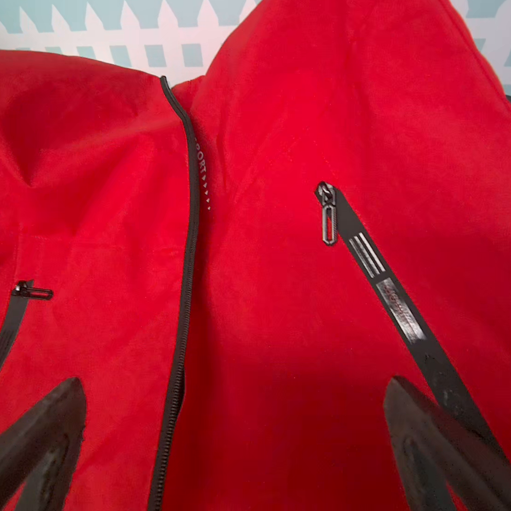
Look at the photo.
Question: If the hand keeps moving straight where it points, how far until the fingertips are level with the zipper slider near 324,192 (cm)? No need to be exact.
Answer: 13 centimetres

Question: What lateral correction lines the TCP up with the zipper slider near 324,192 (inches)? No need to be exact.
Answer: right 2 inches

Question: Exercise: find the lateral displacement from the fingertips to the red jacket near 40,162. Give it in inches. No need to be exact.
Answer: left 6 inches

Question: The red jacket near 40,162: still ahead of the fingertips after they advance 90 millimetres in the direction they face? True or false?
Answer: true

